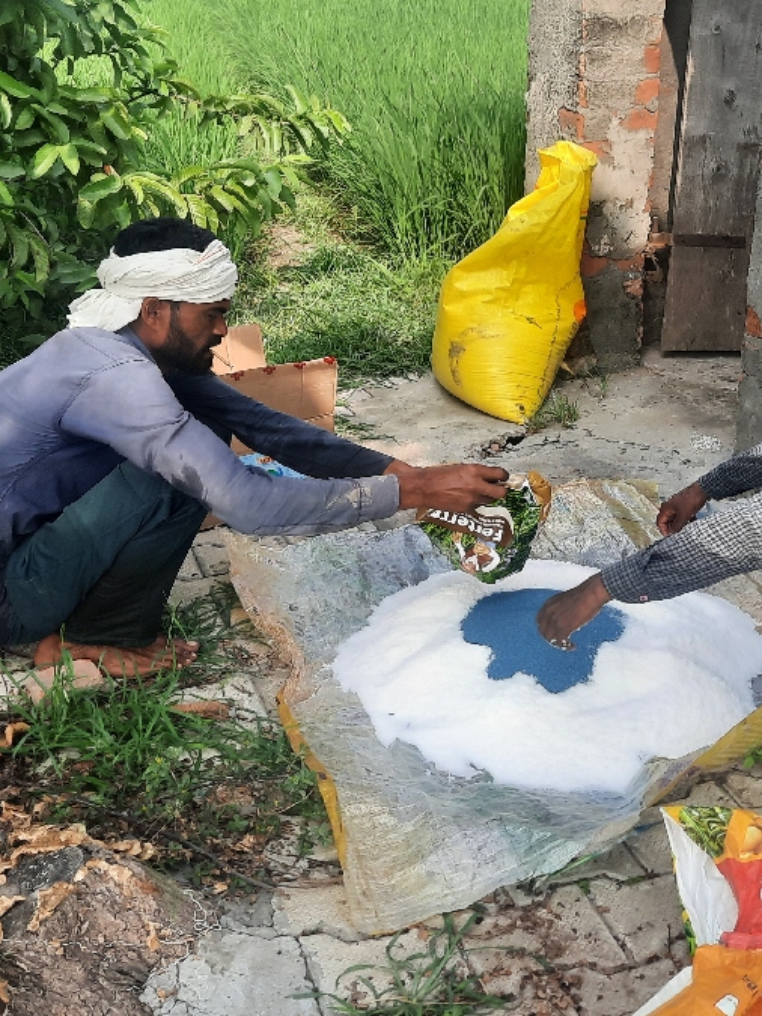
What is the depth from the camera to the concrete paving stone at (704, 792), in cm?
240.8
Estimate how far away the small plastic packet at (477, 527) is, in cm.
263.1
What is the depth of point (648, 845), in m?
2.26
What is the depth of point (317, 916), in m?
2.12
